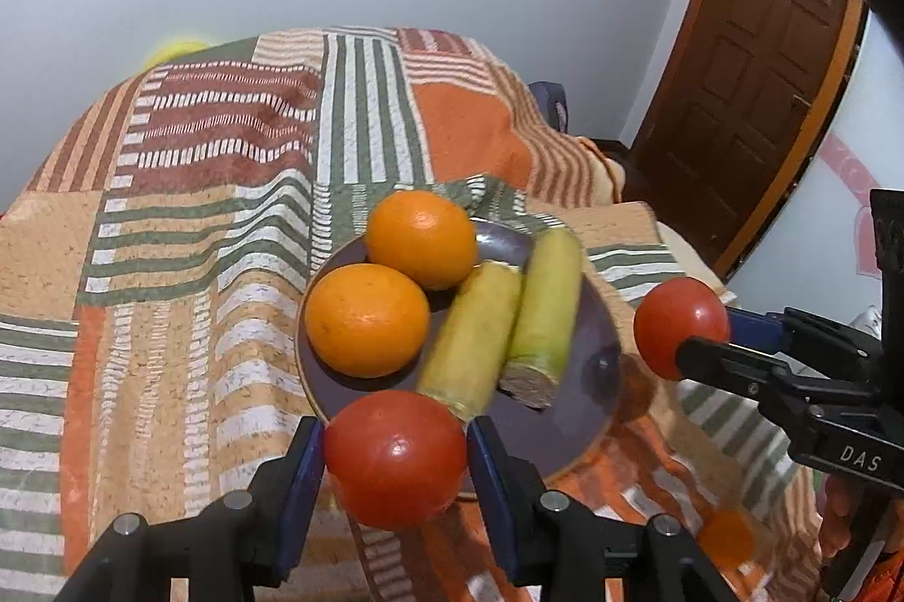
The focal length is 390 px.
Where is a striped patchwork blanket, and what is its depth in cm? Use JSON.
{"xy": [118, 366], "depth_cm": 19.7}
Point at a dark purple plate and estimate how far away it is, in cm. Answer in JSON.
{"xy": [550, 437], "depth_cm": 18.9}
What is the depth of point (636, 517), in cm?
15.8
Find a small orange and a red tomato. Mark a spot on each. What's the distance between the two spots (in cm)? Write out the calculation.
Small orange: at (420, 234), depth ≈ 20.5 cm
Red tomato: at (395, 449), depth ≈ 10.4 cm
Difference in the image plane ≈ 8.5 cm
Depth difference = 20.5 - 10.4 = 10.1 cm
Distance = √(difference in the image plane² + depth difference²) = √(8.5² + 10.1²) = 13.2 cm
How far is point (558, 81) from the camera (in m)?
1.349
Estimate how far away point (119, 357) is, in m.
0.201
